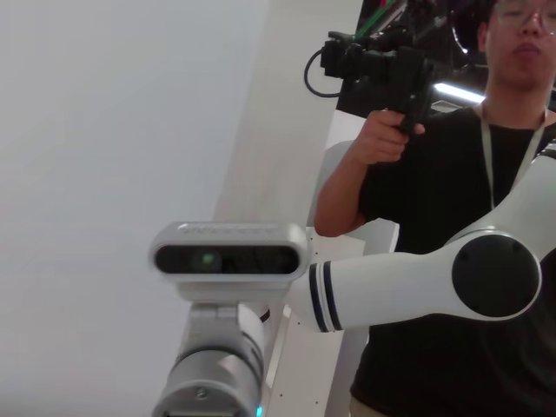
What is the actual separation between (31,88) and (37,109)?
26mm

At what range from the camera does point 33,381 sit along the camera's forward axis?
0.673 m

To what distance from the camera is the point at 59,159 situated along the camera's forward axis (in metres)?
0.666

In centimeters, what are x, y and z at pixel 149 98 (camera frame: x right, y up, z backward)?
(-15.9, 14.6, -69.1)

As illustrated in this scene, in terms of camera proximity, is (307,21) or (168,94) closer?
(168,94)

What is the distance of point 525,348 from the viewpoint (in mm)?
772

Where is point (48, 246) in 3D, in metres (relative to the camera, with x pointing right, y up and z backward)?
(-0.281, -0.044, -0.669)

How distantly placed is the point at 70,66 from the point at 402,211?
560mm

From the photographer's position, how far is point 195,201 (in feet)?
2.346

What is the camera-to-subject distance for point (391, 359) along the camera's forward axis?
88.8cm

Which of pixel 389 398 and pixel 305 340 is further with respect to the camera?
pixel 305 340

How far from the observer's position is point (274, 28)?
1.562 meters

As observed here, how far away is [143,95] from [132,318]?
293mm

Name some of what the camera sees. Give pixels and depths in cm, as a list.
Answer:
- person (452,218): 84.1 cm

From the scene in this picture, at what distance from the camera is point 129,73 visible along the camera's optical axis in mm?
682

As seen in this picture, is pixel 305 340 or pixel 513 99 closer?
pixel 513 99

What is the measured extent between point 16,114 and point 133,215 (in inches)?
7.28

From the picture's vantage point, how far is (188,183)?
71.1cm
